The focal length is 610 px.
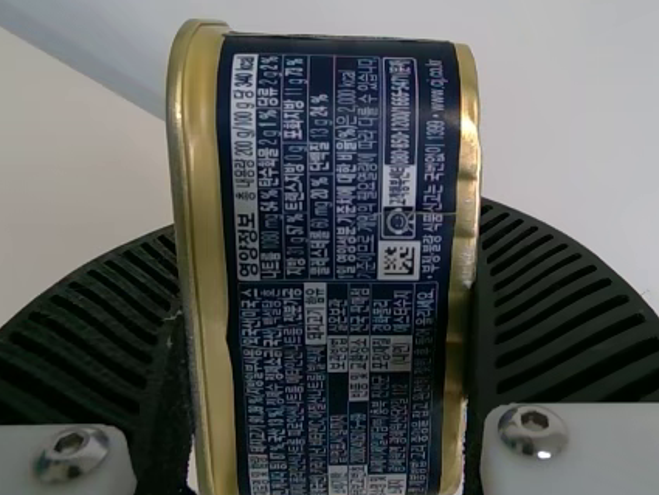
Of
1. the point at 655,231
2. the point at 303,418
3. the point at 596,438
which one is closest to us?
the point at 596,438

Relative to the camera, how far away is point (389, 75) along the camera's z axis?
0.302 feet

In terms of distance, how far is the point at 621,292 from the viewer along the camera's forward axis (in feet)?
0.315

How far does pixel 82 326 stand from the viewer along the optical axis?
9.7 centimetres

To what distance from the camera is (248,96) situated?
0.092 m

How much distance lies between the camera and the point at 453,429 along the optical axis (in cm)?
10.9

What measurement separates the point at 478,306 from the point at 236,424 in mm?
46

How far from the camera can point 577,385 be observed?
82mm

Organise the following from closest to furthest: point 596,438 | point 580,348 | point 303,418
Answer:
point 596,438, point 580,348, point 303,418

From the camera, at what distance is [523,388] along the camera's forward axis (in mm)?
81

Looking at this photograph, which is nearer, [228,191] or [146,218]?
[228,191]

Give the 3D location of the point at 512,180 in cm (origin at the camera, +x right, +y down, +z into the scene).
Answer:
(18.2, -6.6, 58.6)

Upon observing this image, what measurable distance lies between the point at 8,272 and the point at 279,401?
304 millimetres

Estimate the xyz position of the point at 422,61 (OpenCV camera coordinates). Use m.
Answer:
(0.015, -0.029, 0.093)

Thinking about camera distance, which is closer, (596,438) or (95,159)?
(596,438)

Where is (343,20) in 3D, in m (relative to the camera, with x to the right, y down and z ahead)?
(0.011, -0.181, 0.474)

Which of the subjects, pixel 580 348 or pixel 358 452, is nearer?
pixel 580 348

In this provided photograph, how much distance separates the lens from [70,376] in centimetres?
9.0

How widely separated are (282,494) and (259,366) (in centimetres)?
2.6

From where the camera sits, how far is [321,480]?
0.368 ft

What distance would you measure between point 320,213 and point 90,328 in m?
0.039

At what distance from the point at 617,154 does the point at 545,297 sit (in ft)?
1.699

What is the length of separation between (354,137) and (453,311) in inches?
1.33
